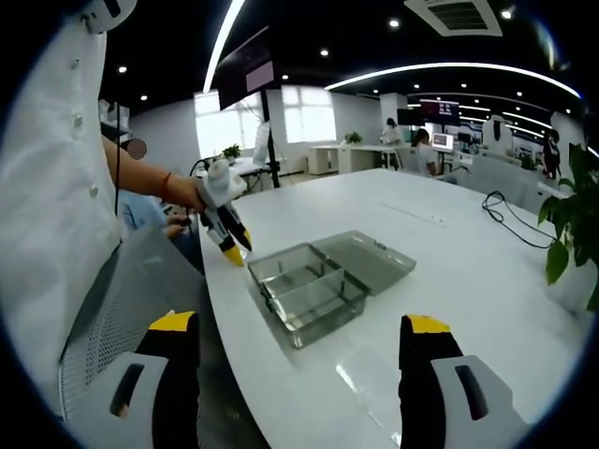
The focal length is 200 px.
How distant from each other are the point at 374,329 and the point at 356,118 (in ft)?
21.929

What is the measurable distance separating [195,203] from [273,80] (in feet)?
2.380

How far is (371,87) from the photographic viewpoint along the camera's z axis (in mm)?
4660

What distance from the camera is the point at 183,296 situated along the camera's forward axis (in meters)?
0.271

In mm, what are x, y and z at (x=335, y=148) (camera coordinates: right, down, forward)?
(795, -1821, 4146)

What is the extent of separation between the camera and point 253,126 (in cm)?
448.5

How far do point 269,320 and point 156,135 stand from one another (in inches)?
208.86

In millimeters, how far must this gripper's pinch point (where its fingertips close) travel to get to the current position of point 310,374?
114

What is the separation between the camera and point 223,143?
170.00 inches

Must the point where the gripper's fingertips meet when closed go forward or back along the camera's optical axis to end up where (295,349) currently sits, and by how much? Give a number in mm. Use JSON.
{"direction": "forward", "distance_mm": 86}

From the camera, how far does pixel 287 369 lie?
0.187 m

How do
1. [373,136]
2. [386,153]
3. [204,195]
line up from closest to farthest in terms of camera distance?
[204,195], [386,153], [373,136]

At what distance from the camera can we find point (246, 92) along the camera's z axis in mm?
849

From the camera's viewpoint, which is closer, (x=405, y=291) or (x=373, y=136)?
(x=405, y=291)

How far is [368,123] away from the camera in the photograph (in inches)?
224.50

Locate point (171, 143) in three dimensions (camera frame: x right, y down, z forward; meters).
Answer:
(-3.117, -2.081, 3.748)

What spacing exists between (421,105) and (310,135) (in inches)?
143.00

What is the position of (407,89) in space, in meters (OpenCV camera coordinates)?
(3.191, -4.158, 4.140)

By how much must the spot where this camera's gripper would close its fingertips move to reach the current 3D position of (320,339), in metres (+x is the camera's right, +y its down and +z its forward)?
(0.022, 0.077, 0.097)

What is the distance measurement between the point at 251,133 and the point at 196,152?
147.1cm

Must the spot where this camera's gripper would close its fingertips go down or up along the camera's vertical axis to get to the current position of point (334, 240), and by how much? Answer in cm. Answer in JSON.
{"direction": "up", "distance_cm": 3.9}

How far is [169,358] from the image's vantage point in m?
0.060

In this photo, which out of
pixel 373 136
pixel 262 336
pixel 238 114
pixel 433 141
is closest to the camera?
pixel 262 336

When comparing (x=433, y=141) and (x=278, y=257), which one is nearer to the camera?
(x=278, y=257)

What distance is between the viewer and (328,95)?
4.934 metres

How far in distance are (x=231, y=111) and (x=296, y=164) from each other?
2.291 meters

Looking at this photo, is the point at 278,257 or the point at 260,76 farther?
the point at 260,76
